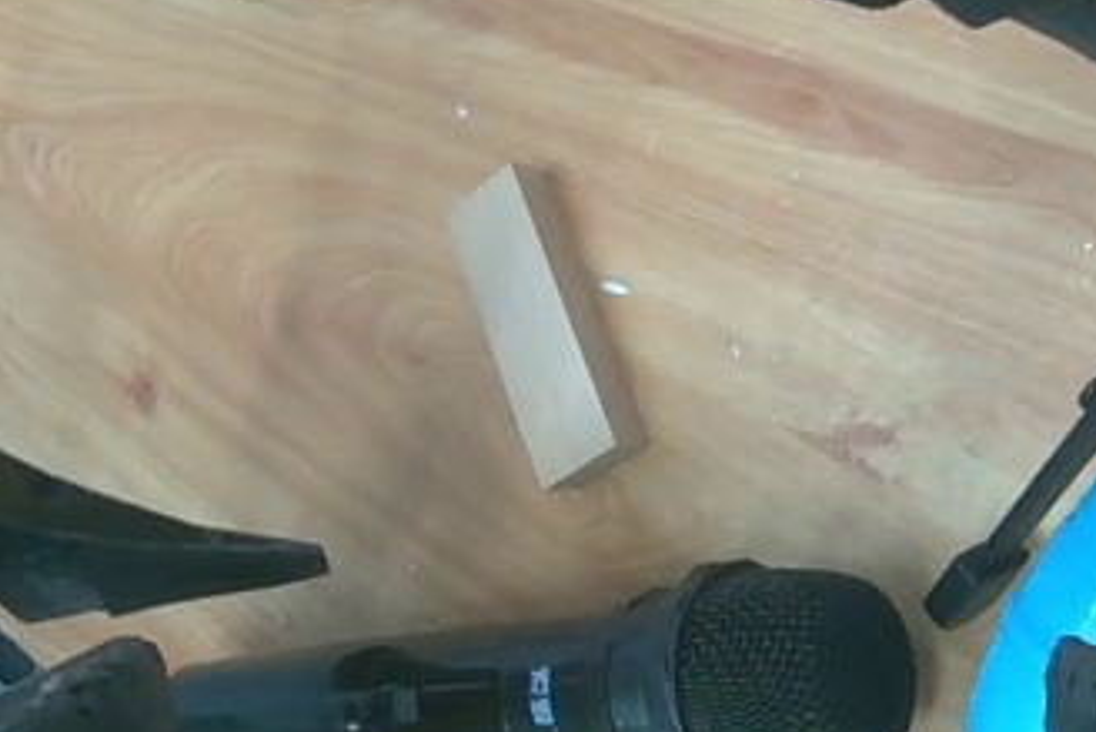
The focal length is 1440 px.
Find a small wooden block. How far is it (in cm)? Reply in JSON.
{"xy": [532, 285], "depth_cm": 34.0}
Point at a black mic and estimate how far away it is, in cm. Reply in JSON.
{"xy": [740, 693], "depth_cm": 27.2}
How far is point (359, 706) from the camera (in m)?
0.348
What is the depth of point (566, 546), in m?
0.355
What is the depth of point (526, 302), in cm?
34.3
